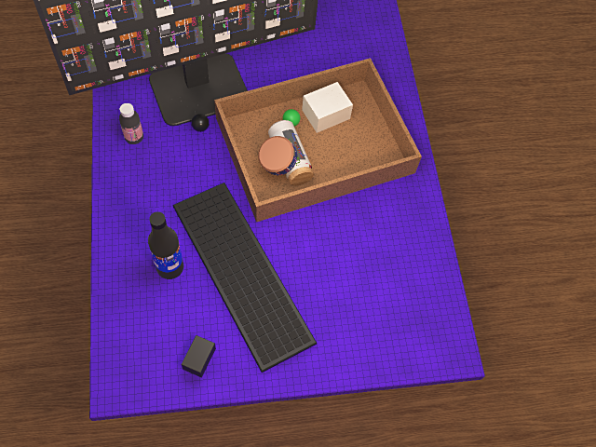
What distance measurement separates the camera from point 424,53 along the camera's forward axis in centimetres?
267.8

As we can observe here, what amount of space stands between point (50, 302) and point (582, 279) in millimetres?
1652

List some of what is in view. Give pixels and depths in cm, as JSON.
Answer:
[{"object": "bottle", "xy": [165, 248], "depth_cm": 143.7}, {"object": "box", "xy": [198, 356], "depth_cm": 145.5}]

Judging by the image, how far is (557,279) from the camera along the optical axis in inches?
90.24

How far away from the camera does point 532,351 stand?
2181 mm

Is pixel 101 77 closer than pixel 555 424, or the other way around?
pixel 101 77

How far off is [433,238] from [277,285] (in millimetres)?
378

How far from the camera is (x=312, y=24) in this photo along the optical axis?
5.703 ft

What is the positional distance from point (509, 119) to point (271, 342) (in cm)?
146.7

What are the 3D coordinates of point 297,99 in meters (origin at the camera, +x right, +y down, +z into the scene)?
(-0.001, -0.309, 1.798)

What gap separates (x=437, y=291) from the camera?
1588mm

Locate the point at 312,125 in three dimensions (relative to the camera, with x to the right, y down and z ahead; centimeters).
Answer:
(3.5, -23.9, 175.9)

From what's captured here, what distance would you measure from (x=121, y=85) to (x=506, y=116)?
141.0 cm

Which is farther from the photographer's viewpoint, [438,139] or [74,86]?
[438,139]

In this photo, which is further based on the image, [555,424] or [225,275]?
[555,424]

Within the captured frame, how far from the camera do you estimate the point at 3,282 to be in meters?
2.190

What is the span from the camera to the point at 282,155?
1.615 meters

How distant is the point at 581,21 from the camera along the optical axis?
2.789m
